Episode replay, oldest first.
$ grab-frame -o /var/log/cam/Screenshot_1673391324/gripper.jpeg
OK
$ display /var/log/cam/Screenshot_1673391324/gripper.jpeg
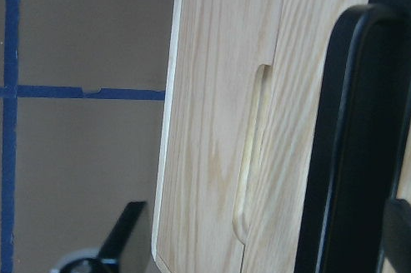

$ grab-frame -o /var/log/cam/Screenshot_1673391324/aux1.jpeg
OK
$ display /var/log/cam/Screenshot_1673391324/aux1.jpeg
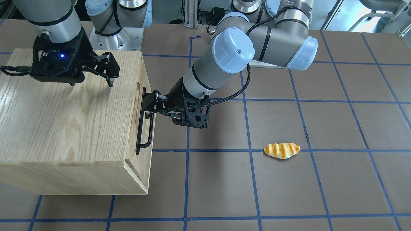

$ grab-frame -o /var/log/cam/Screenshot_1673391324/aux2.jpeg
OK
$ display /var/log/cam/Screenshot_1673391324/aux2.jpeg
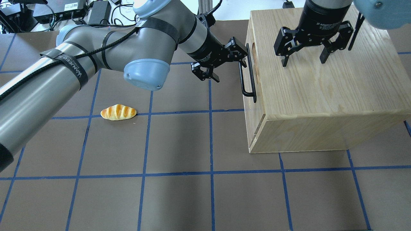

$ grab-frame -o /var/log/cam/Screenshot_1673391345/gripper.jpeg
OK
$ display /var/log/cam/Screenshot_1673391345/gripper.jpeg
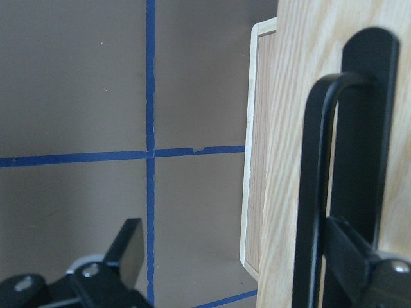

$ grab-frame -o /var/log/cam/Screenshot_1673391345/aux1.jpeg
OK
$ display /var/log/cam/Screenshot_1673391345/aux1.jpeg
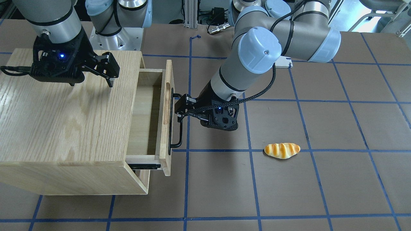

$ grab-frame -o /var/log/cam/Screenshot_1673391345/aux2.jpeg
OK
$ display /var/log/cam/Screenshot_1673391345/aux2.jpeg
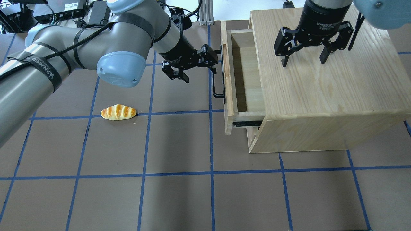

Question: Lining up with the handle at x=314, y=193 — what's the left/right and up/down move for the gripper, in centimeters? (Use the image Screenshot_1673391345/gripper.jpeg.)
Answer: right by 3.6, up by 2.5

